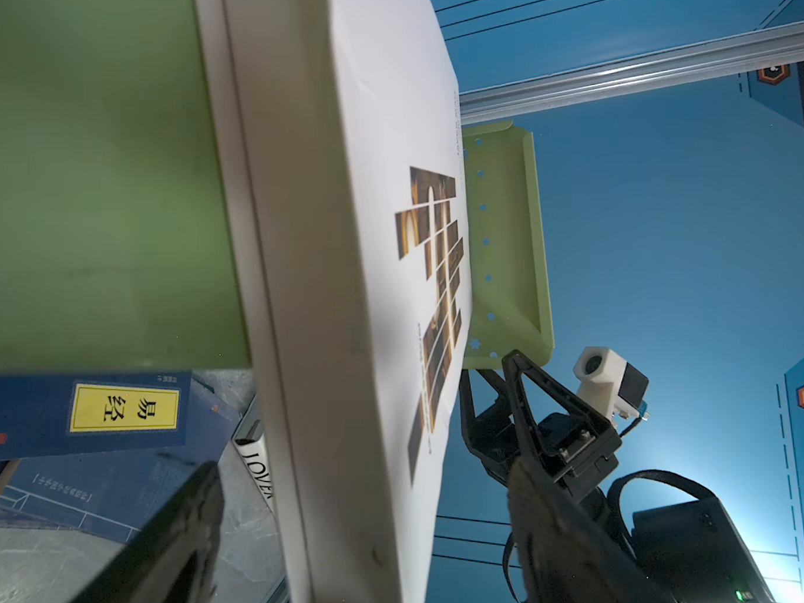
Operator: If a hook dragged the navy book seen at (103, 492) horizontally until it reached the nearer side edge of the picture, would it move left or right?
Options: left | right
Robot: left
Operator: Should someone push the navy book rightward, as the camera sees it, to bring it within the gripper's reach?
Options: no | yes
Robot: yes
